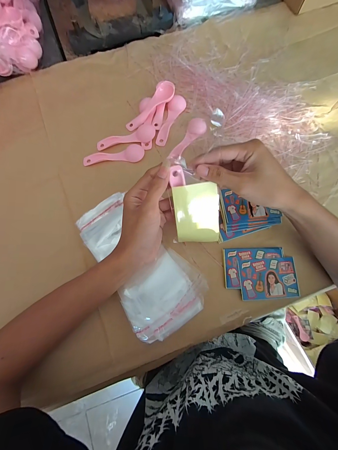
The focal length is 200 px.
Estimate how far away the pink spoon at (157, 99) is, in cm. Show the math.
Edges: (170, 81), (132, 131)
True span parallel to the image plane ≈ 11.9 cm
Span in pixels = √((170 − 132)² + (131 − 81)²) = 63 px
Depth = focal length × true span / span in pixels = 200 × 11.9 / 63 = 37.8 cm
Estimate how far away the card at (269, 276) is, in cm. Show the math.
Edges: (239, 281), (297, 277)
True span parallel to the image plane ≈ 8.9 cm
Span in pixels = √((297 − 239)² + (281 − 277)²) = 58 px
Depth = focal length × true span / span in pixels = 200 × 8.9 / 58 = 30.7 cm
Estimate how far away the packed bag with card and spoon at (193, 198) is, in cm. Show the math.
Edges: (179, 164), (179, 242)
True span parallel to the image plane ≈ 10.6 cm
Span in pixels = 242 − 164 = 78 px
Depth = focal length × true span / span in pixels = 200 × 10.6 / 78 = 27.2 cm
